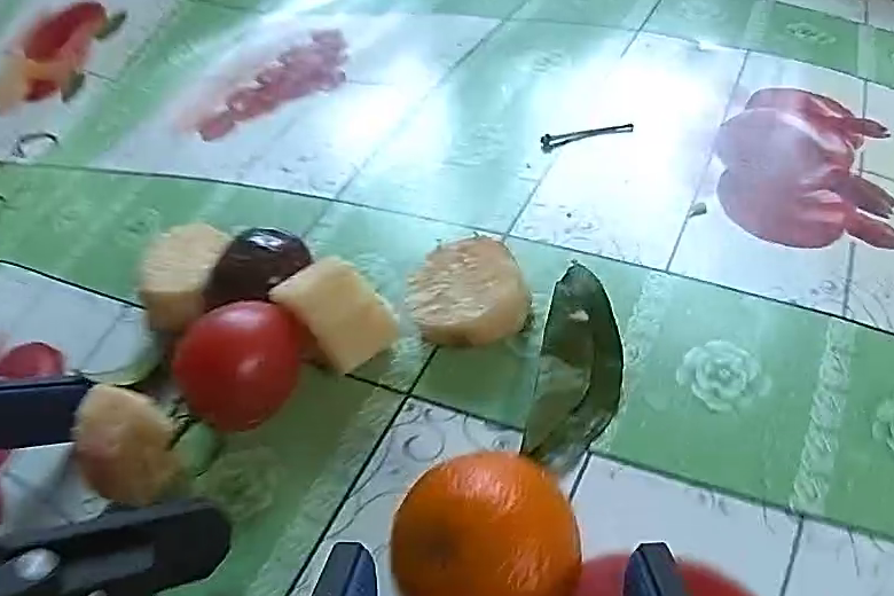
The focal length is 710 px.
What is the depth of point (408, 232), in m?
0.208
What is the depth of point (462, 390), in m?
0.171
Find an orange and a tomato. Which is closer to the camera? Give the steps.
Orange: pixel (485, 531), depth ≈ 11.6 cm
Tomato: pixel (237, 360), depth ≈ 15.6 cm
Compare the depths: 11.6 < 15.6
Answer: orange
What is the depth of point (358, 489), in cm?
15.9
